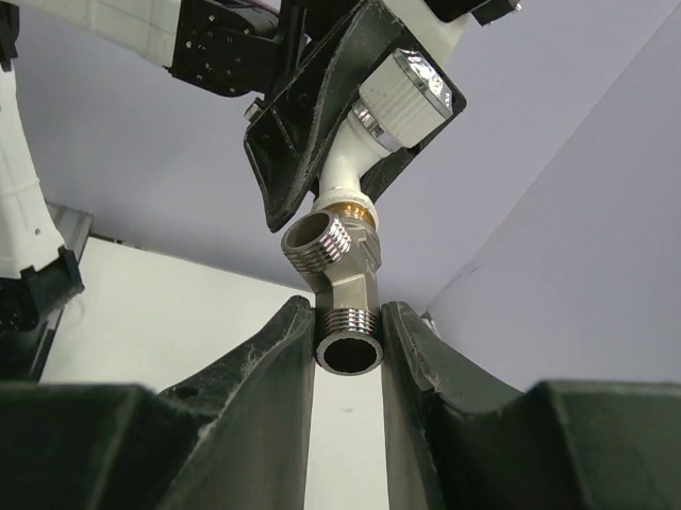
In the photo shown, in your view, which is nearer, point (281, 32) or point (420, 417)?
point (420, 417)

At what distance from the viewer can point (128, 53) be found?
62.7 cm

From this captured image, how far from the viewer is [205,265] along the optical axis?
0.89 meters

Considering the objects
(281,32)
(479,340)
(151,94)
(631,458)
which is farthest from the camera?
(479,340)

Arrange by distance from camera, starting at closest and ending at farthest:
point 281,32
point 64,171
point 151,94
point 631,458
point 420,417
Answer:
point 631,458, point 420,417, point 281,32, point 151,94, point 64,171

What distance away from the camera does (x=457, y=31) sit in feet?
0.79

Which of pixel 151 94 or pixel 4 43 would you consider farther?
pixel 151 94

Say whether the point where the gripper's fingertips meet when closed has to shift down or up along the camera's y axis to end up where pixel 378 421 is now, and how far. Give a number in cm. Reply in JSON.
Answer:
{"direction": "down", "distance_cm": 25.5}

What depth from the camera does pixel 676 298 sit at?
62.4 cm

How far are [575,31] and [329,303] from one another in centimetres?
78.7

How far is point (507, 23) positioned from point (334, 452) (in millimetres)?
695

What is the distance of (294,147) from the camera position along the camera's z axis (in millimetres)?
222

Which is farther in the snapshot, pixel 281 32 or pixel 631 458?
pixel 281 32

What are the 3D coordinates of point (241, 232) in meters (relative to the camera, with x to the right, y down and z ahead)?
(-0.183, -0.043, 0.859)

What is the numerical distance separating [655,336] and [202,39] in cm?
69.0

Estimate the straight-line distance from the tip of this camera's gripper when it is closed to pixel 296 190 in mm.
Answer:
69

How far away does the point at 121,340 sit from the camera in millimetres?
636

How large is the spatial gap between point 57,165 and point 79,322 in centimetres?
25.8

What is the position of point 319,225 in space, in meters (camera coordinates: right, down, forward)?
(-0.006, -0.009, 0.147)

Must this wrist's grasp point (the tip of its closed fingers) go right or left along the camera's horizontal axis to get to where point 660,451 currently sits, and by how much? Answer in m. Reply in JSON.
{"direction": "right", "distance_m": 0.018}

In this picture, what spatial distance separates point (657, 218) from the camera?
0.67 meters

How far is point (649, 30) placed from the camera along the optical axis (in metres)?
0.74

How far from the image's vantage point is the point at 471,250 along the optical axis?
1.01 m

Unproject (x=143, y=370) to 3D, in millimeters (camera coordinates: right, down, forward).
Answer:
(-261, 153, 616)

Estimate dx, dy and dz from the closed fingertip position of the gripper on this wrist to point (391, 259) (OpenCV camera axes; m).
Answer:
(0.106, -0.007, 0.831)

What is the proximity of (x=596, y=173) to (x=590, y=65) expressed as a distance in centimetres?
18.4

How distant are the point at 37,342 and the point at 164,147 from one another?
0.33 meters
